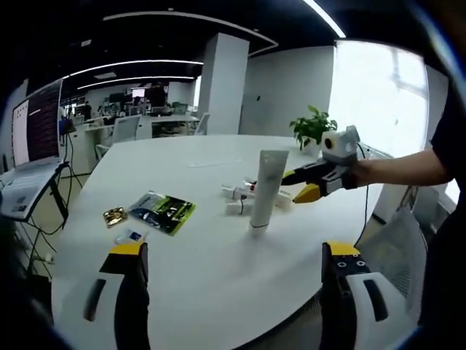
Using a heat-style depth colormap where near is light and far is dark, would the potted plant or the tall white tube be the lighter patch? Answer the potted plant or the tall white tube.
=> the tall white tube
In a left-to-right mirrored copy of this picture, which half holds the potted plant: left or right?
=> left
